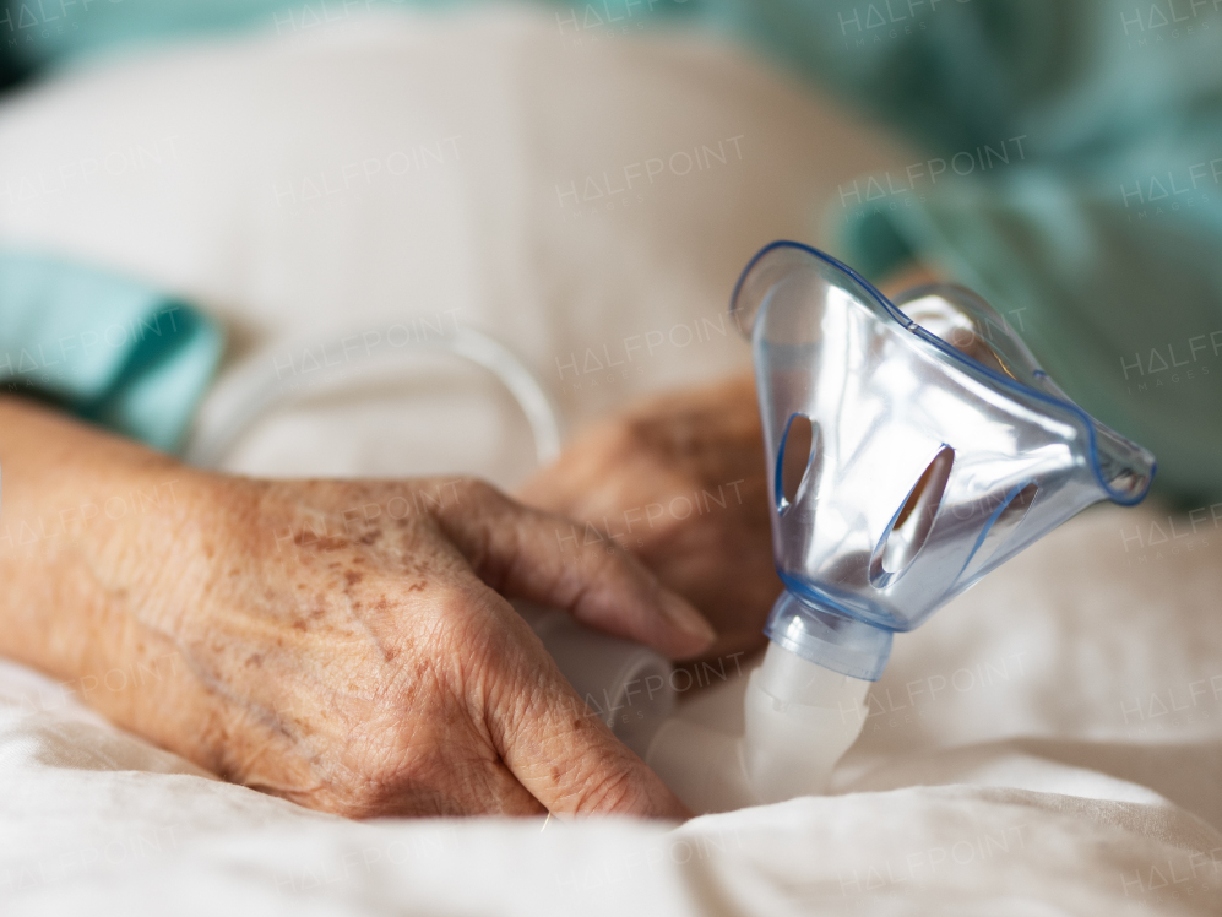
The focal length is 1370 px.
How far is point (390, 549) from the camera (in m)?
0.336
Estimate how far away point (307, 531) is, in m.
0.348
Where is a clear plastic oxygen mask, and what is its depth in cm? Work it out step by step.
Position in the image: (850, 510)
Opposite edges: (528, 620), (1085, 416)
Apparent span = √((1085 − 528)² + (620 − 416)²) = 593 px
Actual span ≈ 13.5 cm
Depth = focal length × actual span ÷ apparent span = 1370 × 13.5 ÷ 593 = 31.2 cm
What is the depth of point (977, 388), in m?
0.282
